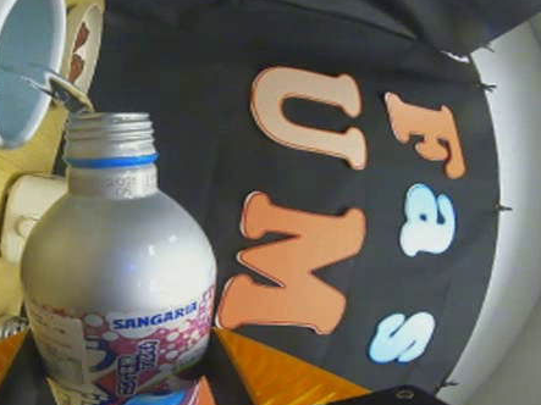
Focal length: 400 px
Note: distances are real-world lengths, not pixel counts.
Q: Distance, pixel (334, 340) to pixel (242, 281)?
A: 11.5 inches
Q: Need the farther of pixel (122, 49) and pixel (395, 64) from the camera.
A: pixel (395, 64)
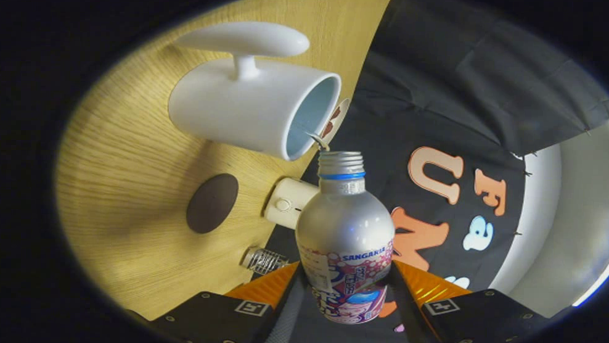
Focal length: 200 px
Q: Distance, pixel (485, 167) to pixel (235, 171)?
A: 42.5 inches
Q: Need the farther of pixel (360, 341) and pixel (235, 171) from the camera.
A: pixel (360, 341)
